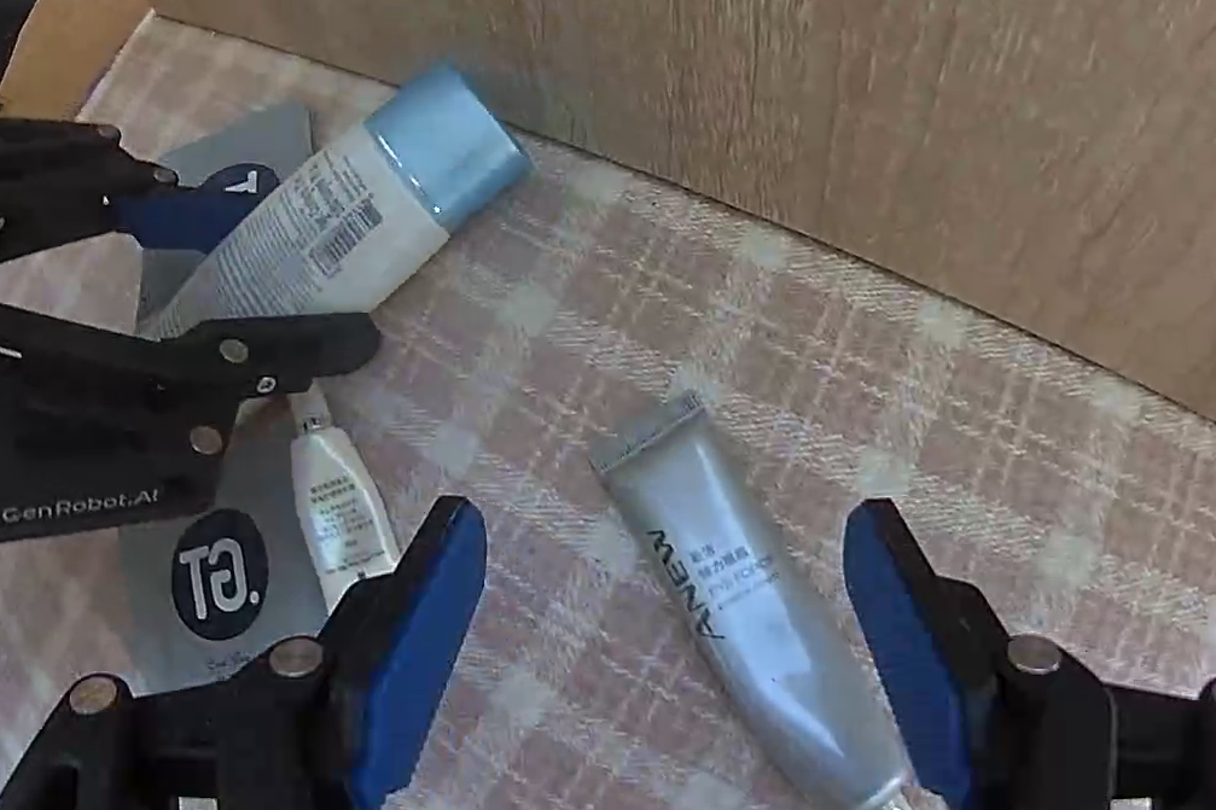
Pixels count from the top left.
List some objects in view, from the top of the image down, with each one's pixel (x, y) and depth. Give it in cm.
- small white tube: [344, 523], 15.2 cm
- gray packaging pouch: [209, 592], 15.7 cm

